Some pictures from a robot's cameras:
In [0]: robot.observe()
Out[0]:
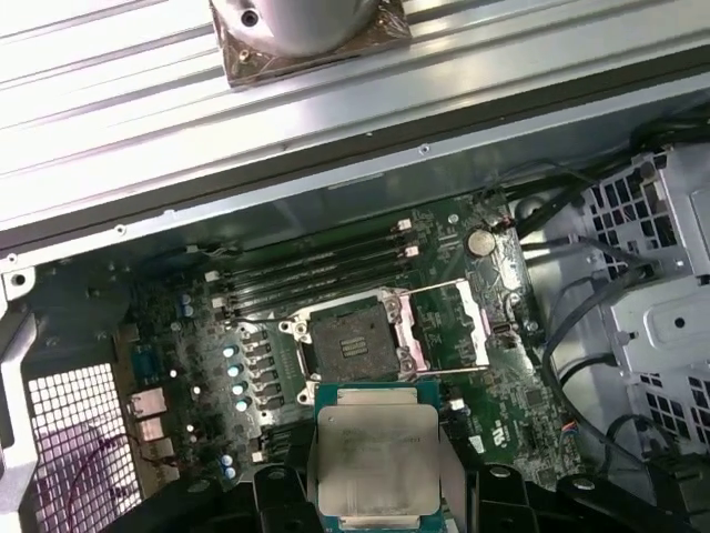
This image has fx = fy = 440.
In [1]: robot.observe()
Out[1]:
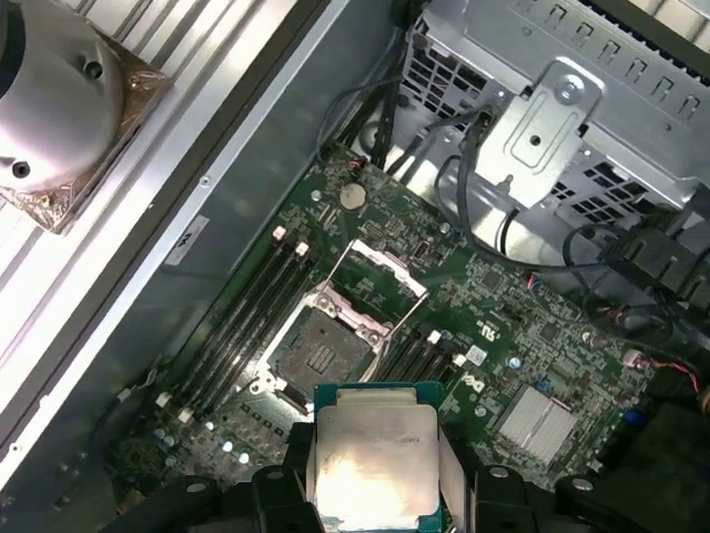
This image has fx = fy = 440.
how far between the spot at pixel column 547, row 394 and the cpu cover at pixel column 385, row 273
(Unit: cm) About 15.2 cm
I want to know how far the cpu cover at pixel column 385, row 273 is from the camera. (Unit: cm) About 33.4 cm
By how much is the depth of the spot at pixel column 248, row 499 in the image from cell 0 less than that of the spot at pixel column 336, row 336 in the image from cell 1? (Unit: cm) 22.0 cm
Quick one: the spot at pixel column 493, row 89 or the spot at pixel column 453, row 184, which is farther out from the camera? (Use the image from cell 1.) The spot at pixel column 453, row 184
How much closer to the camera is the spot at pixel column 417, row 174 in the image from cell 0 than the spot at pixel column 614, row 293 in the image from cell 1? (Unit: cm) 7.6 cm
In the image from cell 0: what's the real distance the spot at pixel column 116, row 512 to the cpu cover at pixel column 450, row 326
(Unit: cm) About 25.1 cm
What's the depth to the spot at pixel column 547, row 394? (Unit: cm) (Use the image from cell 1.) About 32.8 cm
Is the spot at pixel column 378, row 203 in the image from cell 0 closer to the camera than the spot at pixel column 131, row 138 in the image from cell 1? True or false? True
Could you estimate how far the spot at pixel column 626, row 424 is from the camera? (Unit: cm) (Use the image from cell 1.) About 32.4 cm
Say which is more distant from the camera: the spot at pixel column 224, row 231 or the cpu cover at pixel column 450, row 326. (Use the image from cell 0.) The cpu cover at pixel column 450, row 326
